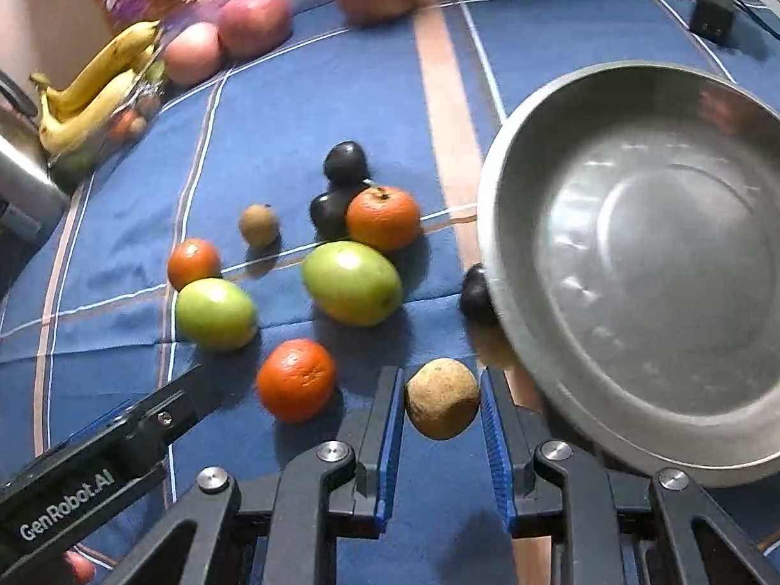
Input: Ignore everything else; how wide is the small brown round fruit located at (441,398)? No need to be exact. Reply in plain English.
Output: 2 centimeters wide.
Input: From the camera's point of view, which is nearer: the blue cloth or the small brown round fruit located at (441,398)? Reply in plain English.
Output: It looks like the small brown round fruit is nearer.
Input: The blue cloth located at (114,344) is how far from the metal bowl located at (676,274)? No need to be exact. Reply in plain English.
Output: About 38 centimeters, straight-line.
